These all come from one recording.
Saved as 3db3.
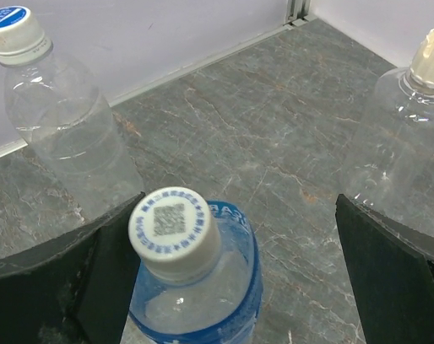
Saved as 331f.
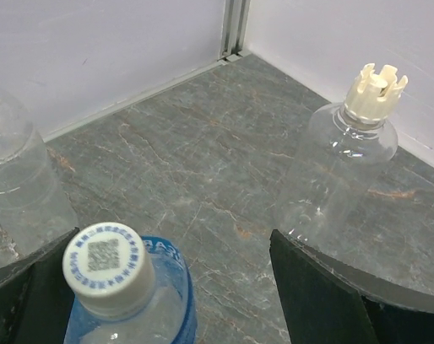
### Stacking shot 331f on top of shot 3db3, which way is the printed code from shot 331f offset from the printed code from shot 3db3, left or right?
left

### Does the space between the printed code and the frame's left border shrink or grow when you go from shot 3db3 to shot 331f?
shrink

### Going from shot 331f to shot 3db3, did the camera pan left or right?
left

